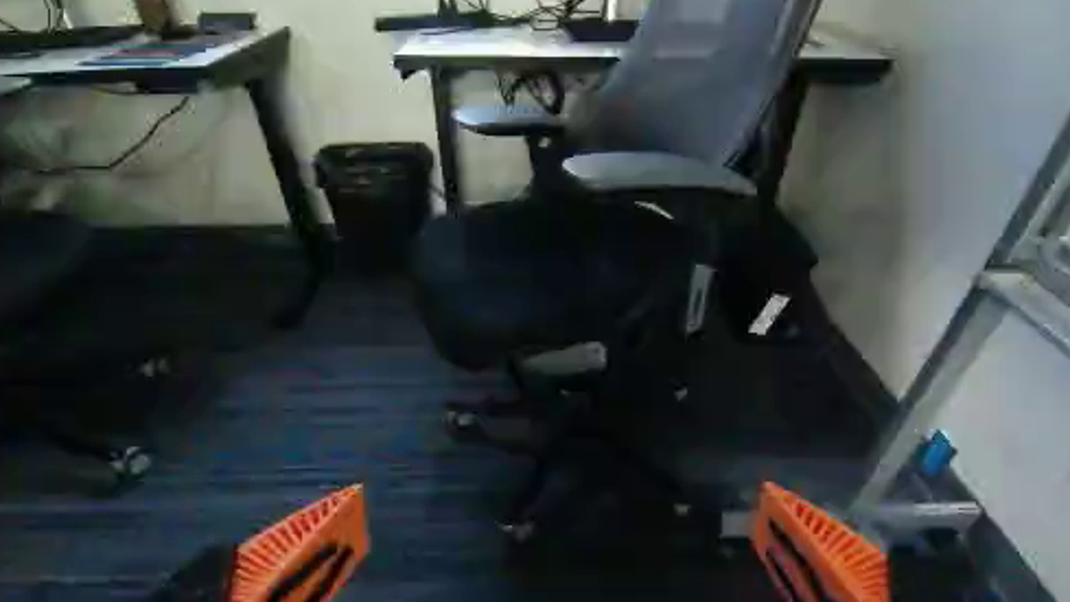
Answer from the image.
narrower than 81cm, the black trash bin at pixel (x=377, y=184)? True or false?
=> True.
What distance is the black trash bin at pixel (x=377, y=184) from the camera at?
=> Its depth is about 173.7cm.
